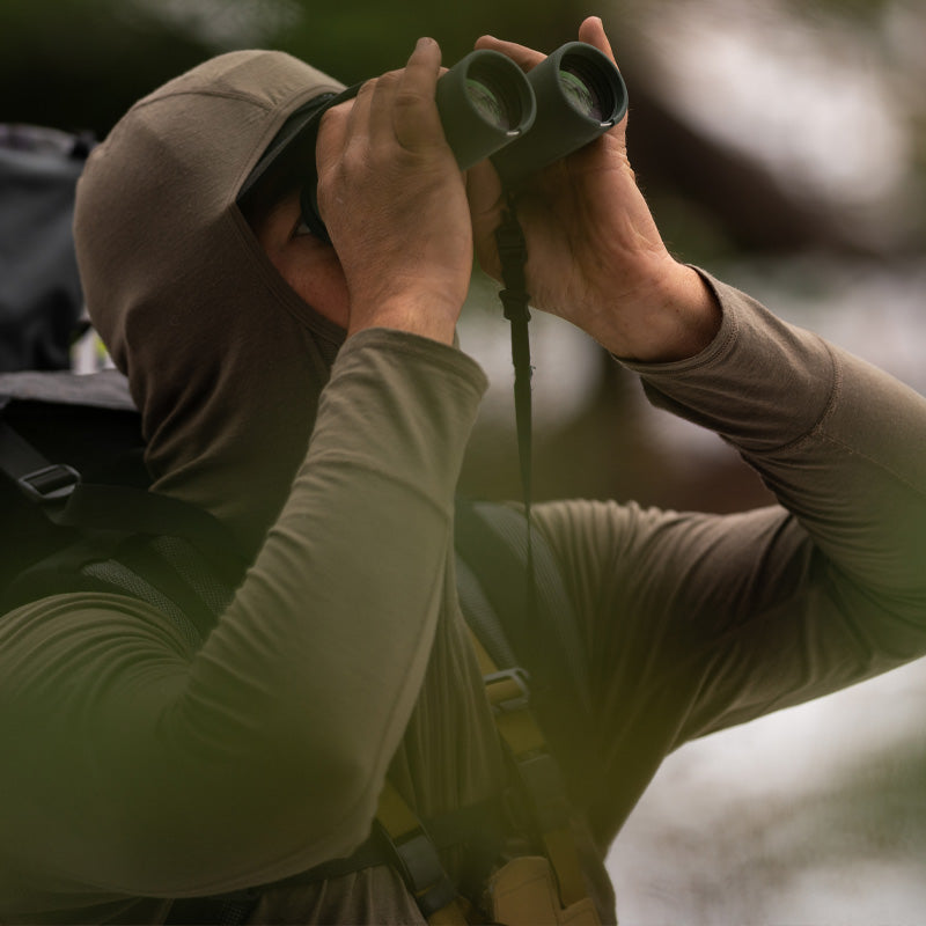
Question: How far away does the binocular neck strap located at (x=520, y=358) sit from the point where this was shot? Reply in plain English.
Answer: I'd estimate 29.8 in.

Question: Please tell me the depth of the backpack buckle located at (x=50, y=483) as seen from the camera. Reply in plain English.
Answer: It's about 33.3 in away.

Question: Which one is farther, camera-wise: the hood or the binoculars? Reply in plain English.
Answer: The hood lies farther out.

Question: The binoculars located at (x=515, y=111) from the binocular neck strap located at (x=520, y=358), distance? Reply in plain English.
Answer: Close to 5.0 in.

Question: How far is the backpack buckle located at (x=50, y=483) away from the hood located at (x=206, y=287)? Reply in plain English.
Answer: I'd say 5.8 in.

